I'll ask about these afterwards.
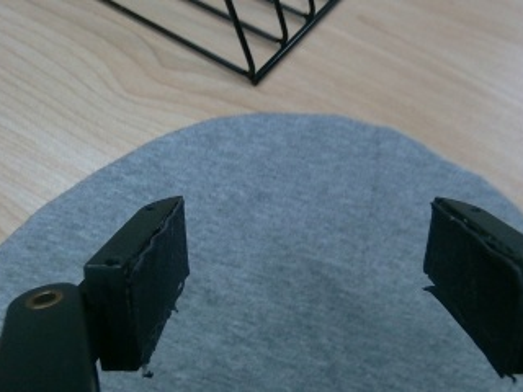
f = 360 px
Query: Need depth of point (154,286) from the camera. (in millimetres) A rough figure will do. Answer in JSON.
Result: {"answer_mm": 75}
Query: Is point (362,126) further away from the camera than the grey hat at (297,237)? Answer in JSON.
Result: {"answer": true}
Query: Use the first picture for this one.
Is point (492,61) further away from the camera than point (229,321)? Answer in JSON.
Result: {"answer": true}
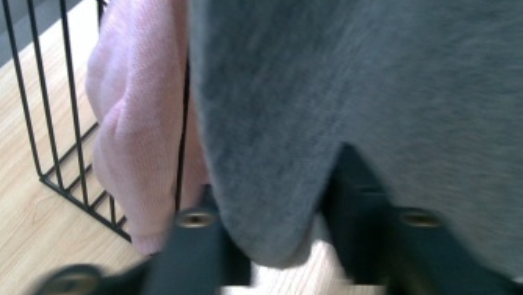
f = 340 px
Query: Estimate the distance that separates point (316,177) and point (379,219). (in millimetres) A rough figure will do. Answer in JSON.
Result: {"answer_mm": 19}
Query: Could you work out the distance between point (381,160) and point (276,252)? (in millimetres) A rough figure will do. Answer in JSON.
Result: {"answer_mm": 71}
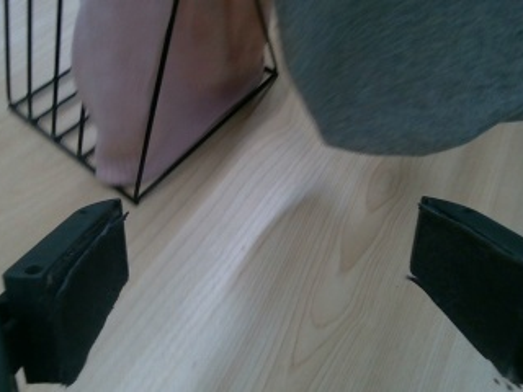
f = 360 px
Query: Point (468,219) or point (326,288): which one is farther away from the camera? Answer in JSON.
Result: {"answer": "point (326,288)"}
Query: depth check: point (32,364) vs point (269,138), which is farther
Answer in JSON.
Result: {"answer": "point (269,138)"}
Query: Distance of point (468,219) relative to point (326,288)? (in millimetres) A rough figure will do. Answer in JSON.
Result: {"answer_mm": 164}
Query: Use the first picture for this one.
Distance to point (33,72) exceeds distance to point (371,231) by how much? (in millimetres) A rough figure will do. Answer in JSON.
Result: {"answer_mm": 38}
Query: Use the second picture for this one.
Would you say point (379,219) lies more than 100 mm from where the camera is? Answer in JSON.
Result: {"answer": false}
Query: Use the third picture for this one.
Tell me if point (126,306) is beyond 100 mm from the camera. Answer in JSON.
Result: {"answer": true}
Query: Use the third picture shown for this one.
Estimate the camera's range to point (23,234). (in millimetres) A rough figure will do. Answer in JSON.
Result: {"answer_mm": 233}
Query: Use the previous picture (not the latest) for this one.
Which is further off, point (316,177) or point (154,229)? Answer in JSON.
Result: {"answer": "point (154,229)"}
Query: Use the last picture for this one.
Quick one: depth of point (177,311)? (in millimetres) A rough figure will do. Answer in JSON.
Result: {"answer_mm": 219}
